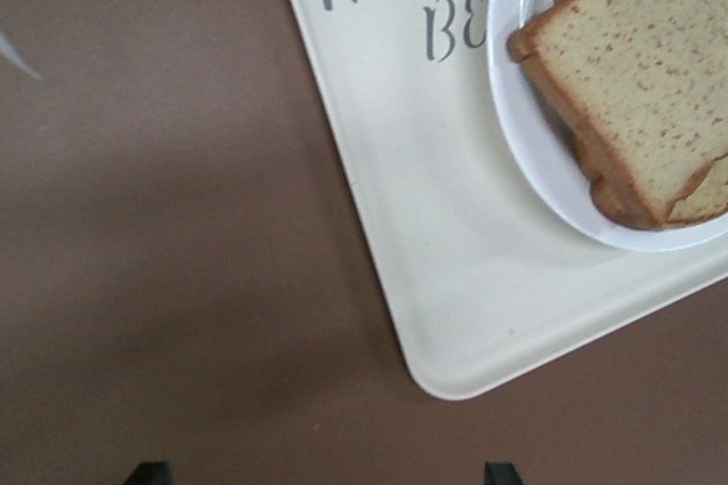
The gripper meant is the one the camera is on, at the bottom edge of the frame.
Input: What offset, measured in the gripper's frame, separates the fingertips from the cream bear tray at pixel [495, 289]?
A) 8.2 cm left / 2.3 cm down / 18.8 cm forward B) 8.2 cm right / 2.3 cm down / 18.8 cm forward C) 8.2 cm left / 2.3 cm up / 18.8 cm forward D) 8.2 cm right / 2.3 cm up / 18.8 cm forward
Output: D)
